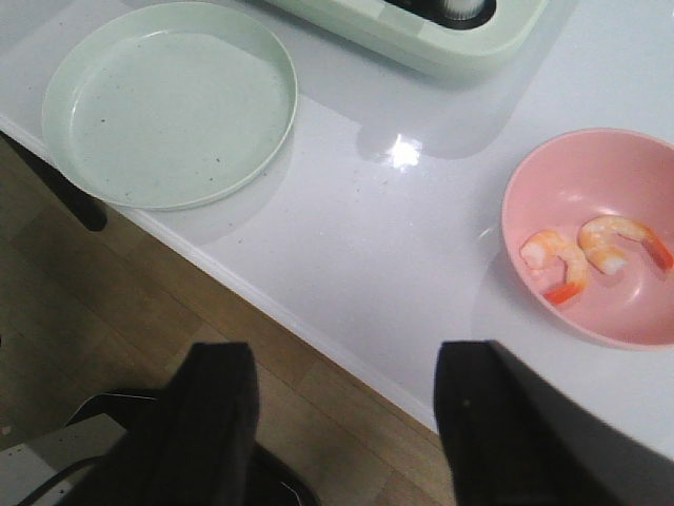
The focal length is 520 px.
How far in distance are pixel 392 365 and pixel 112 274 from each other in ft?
3.312

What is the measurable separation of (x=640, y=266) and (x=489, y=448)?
1.023 ft

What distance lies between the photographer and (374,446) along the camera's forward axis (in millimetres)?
1008

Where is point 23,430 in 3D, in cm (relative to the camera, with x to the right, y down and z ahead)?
(-62.4, 38.2, 105.2)

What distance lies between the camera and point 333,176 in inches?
14.98

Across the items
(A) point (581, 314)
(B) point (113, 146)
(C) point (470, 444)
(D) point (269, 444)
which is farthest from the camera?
(D) point (269, 444)

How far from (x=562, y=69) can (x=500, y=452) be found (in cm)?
40.9

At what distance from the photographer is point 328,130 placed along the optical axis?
15.61 inches

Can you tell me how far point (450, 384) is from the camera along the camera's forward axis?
0.327 feet

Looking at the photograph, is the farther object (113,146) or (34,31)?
(34,31)

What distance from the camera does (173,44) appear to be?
0.425 meters

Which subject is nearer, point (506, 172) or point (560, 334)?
point (560, 334)

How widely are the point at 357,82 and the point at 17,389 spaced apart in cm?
105.0

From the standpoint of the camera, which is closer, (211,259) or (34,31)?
(211,259)

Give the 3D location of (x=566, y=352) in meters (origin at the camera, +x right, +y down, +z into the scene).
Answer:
(0.146, 0.070, 0.328)

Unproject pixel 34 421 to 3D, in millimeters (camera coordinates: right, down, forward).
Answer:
(-607, 365, 1059)

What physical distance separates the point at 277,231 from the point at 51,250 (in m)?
1.050

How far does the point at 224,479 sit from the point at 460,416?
41 mm

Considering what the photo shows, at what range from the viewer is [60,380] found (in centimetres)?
109.2

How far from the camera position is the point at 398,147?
15.36 inches

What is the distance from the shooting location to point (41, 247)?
3.991 feet

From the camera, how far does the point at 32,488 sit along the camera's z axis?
0.614m

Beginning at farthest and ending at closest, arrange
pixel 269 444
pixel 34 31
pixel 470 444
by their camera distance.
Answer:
1. pixel 269 444
2. pixel 34 31
3. pixel 470 444
